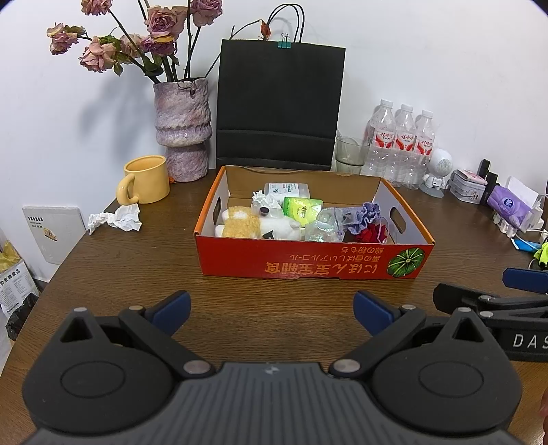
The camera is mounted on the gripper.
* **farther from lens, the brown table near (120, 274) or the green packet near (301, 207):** The green packet
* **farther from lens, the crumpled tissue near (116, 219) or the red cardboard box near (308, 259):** The crumpled tissue
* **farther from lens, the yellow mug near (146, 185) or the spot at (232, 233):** The yellow mug near (146, 185)
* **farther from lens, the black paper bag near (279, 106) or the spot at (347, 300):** The black paper bag near (279, 106)
